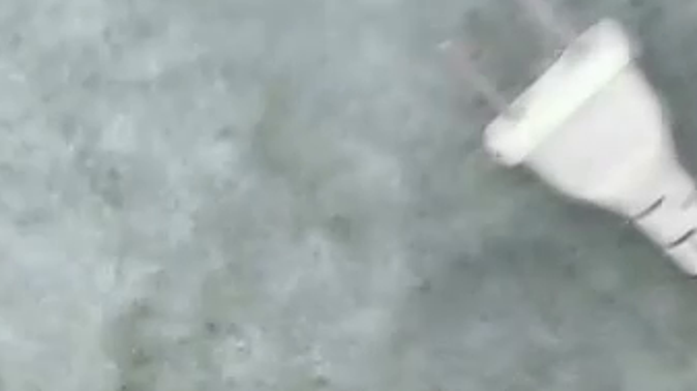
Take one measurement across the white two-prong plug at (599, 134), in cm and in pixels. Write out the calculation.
Real span ≈ 2.1 cm
Edge pixels: (565, 193), (638, 68)
Span in the image = √((638 − 565)² + (193 − 68)²) = 145 px
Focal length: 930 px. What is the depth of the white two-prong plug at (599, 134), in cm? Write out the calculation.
Distance = focal length × real span / span in the image = 930 × 2.1 / 145 = 13.5 cm
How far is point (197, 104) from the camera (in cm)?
14.2
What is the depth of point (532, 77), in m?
0.143
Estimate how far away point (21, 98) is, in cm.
14.2
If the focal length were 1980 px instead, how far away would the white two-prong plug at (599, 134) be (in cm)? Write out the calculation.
Distance = focal length × real span / span in the image = 1980 × 2.1 / 145 = 28.7 cm
